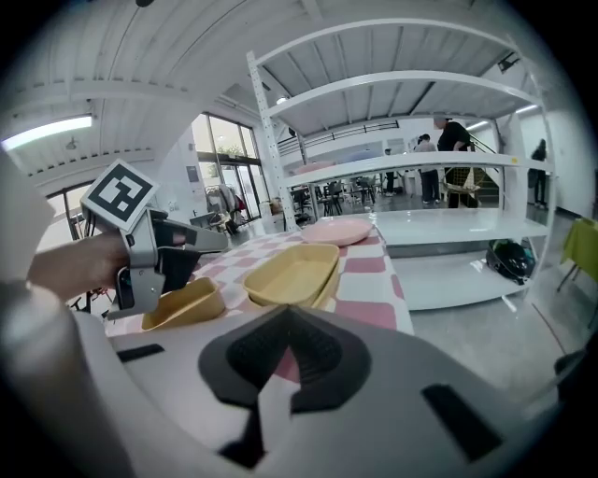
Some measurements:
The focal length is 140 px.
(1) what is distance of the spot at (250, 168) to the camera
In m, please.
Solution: 5.110 meters.
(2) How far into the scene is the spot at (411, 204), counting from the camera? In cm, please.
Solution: 270.0 centimeters.
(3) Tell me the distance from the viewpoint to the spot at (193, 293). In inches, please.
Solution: 11.0 inches.
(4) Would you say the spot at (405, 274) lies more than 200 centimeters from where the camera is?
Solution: No.
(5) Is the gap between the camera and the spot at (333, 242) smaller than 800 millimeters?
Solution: Yes.
